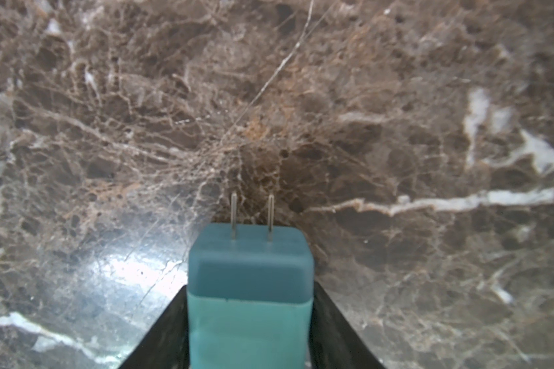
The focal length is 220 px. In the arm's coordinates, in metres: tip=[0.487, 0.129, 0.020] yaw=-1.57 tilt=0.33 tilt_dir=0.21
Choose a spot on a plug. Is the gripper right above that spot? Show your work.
Plug: at (249, 281)
Going straight down, the gripper lands at: (248, 295)
Offset right in the picture ~ 0.002 m
Offset up in the picture ~ 0.021 m
Picture right, in the arm's axes = (cos(yaw), sin(yaw)) = (cos(-1.57), sin(-1.57)) = (0.001, -1.000)
Picture up, in the arm's axes = (-sin(yaw), cos(yaw)) = (1.000, 0.001)
Move = offset right * picture right + offset up * picture up = 0.002 * (0.001, -1.000) + 0.021 * (1.000, 0.001) = (0.021, -0.002) m
Target = tip + move = (0.487, 0.129) + (0.021, -0.002) = (0.508, 0.127) m
Distance to move = sqrt(0.021**2 + (-0.002)**2) = 0.021 m
Lined up (within 0.02 m)? 0.021 >= 0.02, so no
